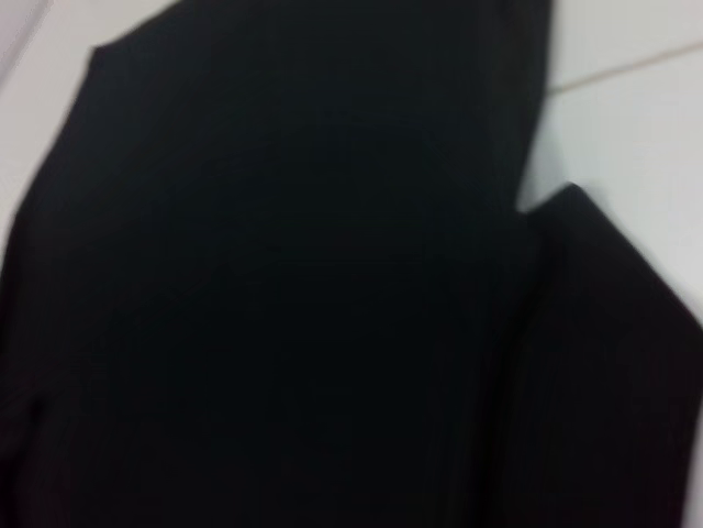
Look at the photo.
- more distant: the point at (48,127) or the point at (422,134): The point at (48,127)
- camera range to the point at (65,316): 50.5 cm
- range to the point at (587,18): 36.4 cm
- depth margin the point at (471,68) over the point at (586,298): 11.0 cm
- the point at (399,257) range from camera: 34.8 cm
- the point at (48,127) to the point at (586,298) straight line: 66.2 cm
